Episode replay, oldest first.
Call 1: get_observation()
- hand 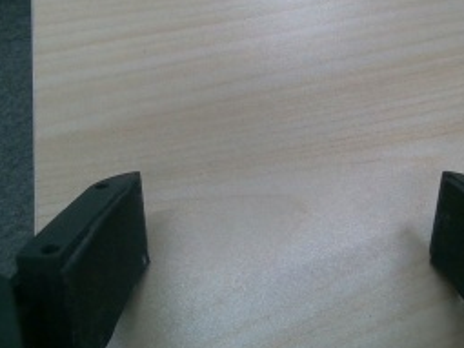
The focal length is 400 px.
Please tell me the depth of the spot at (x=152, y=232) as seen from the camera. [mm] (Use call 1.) 108 millimetres.
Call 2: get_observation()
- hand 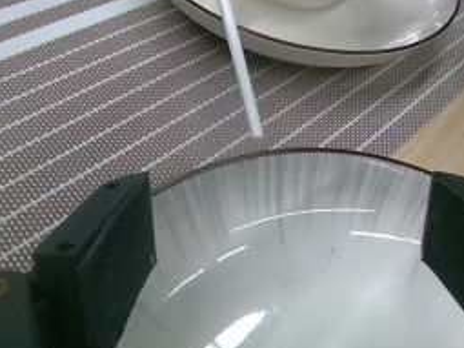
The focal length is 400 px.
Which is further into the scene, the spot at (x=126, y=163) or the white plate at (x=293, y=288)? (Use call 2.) The spot at (x=126, y=163).
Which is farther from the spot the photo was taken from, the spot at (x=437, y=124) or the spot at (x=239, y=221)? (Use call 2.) The spot at (x=437, y=124).
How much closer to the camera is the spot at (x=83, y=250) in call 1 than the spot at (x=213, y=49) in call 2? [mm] 144 millimetres.
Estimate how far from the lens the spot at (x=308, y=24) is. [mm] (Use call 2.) 217 millimetres.
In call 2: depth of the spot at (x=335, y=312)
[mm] 133 millimetres.
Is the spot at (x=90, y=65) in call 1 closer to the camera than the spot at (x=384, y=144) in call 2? Yes.
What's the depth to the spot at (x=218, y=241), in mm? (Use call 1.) 105 millimetres.
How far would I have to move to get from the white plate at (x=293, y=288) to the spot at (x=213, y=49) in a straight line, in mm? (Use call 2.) 131 millimetres.
